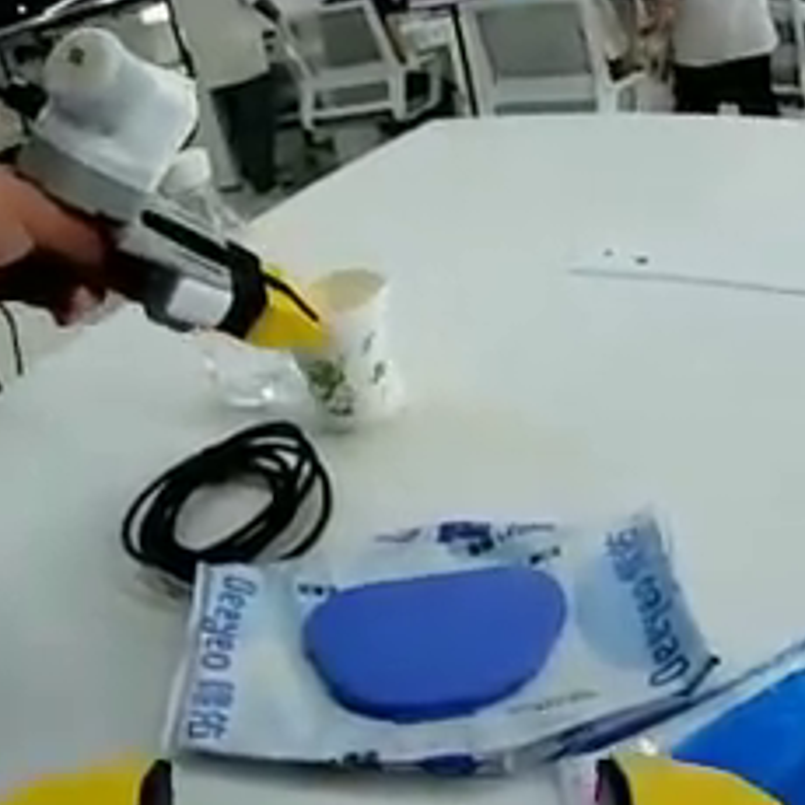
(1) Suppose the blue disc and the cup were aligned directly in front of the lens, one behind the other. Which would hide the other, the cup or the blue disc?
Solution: the blue disc
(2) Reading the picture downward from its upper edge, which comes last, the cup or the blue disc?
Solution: the blue disc
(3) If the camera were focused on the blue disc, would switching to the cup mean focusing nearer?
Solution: no
